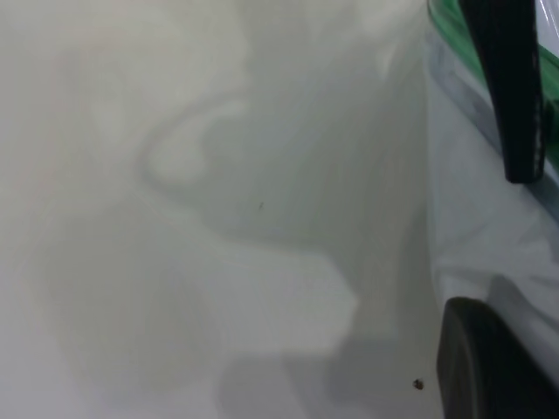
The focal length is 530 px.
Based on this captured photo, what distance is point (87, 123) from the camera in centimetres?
30.2

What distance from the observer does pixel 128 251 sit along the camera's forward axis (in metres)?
0.278

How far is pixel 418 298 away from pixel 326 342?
0.051m

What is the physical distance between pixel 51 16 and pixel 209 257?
182 mm

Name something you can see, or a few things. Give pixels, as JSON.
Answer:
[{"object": "bag", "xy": [480, 236]}]

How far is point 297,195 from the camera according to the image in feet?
0.935

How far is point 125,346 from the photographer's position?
263mm

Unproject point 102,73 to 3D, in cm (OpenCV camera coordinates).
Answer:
(-10.6, -8.2, 31.2)

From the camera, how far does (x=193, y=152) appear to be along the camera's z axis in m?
0.295

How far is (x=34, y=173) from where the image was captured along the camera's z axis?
29.3 cm

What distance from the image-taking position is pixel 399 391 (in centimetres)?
25.2

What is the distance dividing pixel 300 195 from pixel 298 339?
0.075 meters

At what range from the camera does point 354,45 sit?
0.312 meters

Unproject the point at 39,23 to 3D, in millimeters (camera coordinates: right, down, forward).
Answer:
(-147, -116, 324)

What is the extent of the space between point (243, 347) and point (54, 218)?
0.122 meters
